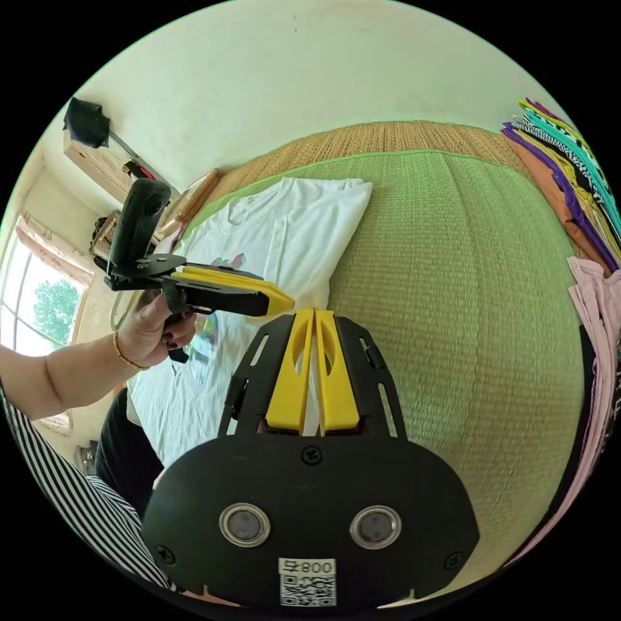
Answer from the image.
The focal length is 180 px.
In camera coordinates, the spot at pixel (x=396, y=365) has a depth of 5.8 inches.
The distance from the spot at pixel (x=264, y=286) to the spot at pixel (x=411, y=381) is 6.0 inches.
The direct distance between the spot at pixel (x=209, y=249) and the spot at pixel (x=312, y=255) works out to 11.9 inches.
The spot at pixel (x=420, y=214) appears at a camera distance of 7.2 inches.
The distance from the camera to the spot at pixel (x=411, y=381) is 5.3 inches.
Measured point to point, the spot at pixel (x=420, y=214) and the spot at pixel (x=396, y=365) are 7.3 inches apart.
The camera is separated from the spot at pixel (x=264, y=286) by 6.2 inches.
